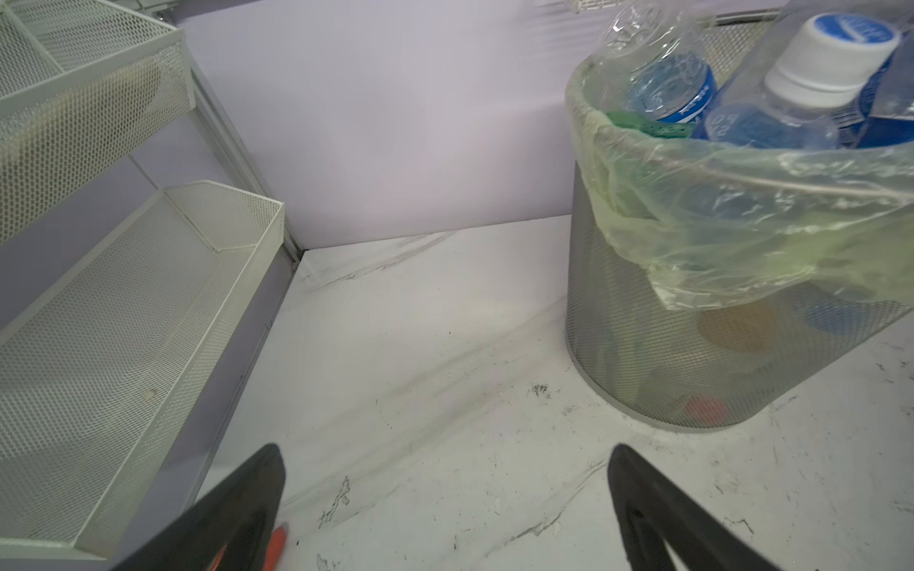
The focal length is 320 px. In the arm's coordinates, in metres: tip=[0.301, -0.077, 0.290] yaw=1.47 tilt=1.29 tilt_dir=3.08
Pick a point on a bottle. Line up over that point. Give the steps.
Bottle: pixel (823, 80)
Going straight down, the gripper lands: below the picture
Offset right in the picture ≈ 0.161 m
Offset up in the picture ≈ 0.109 m
Picture right, in the arm's axes = (cos(yaw), sin(yaw)) = (cos(1.47), sin(1.47)) = (0.101, 0.995)
Picture up, in the arm's axes = (-sin(yaw), cos(yaw)) = (-0.995, 0.101)
Move = offset right × picture right + offset up × picture up = 0.161 × (0.101, 0.995) + 0.109 × (-0.995, 0.101) = (-0.092, 0.171) m
Goal = tip + move = (0.301, -0.077) + (-0.092, 0.171) = (0.209, 0.094) m
Distance to move = √((-0.092)² + 0.171²) = 0.194 m
Already lined up (within 0.02 m)? 0.194 ≥ 0.02, so no
